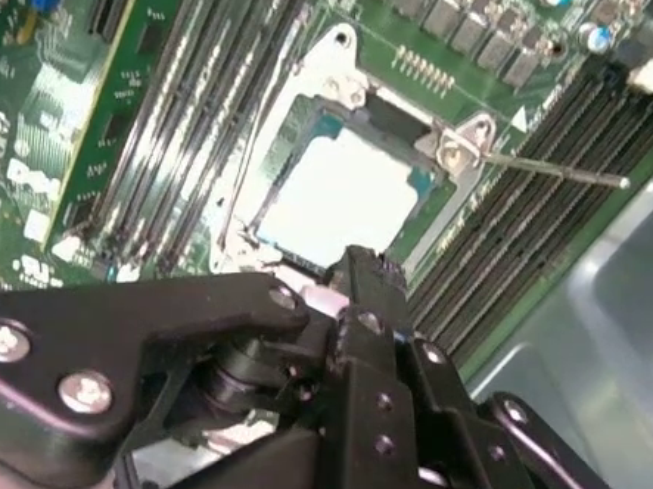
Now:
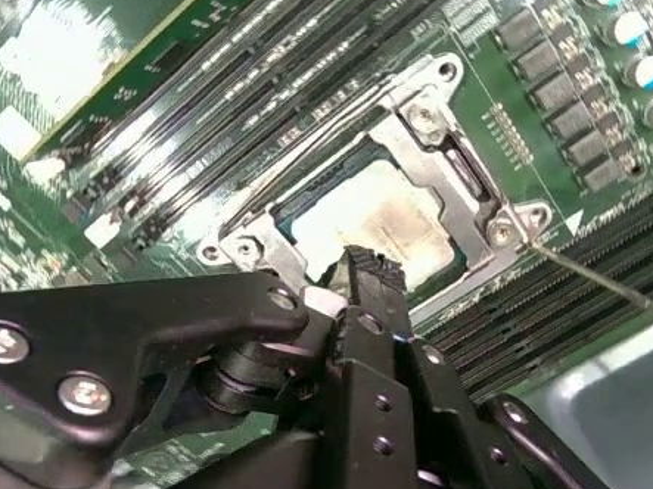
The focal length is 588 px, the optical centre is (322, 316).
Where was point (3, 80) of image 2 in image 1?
[19, 192]
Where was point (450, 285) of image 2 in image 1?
[435, 218]
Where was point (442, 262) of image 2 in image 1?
[411, 202]
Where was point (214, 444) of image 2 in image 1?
hidden
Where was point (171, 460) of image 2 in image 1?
hidden
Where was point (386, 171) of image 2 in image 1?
[326, 144]
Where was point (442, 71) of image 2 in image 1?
[340, 41]
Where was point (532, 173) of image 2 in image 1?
[460, 92]
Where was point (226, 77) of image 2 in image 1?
[169, 122]
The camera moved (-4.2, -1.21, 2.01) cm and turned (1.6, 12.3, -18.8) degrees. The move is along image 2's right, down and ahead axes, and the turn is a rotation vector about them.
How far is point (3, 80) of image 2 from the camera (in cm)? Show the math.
Same point in image 1: (19, 192)
Lens distortion: small
Corrected for the turn = (19, 192) rotated by (-1.6, -12.3, 18.8) degrees = (-92, 68)
Parallax in x = -92 - 3 = -95 px
Pixels from centre = -92 - 322 = -414 px
Depth = (focal length * move right - pixels from centre * move ahead) / parallax = (588 * (-4.2) - (-414) * 2.01) / (-95) = (-2469.6 - (-832.14)) / (-95) = -1637.46 / (-95) = 17.2 cm
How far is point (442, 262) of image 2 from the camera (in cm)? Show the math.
Same point in image 1: (411, 202)
Lens distortion: small
Corrected for the turn = (411, 202) rotated by (-1.6, -12.3, 18.8) degrees = (315, 234)
Parallax in x = 315 - 442 = -127 px
Pixels from centre = 315 - 322 = -7 px
Depth = (focal length * move right - pixels from centre * move ahead) / parallax = (588 * (-4.2) - (-7) * 2.01) / (-127) = (-2469.6 - (-14.07)) / (-127) = -2455.53 / (-127) = 19.3 cm
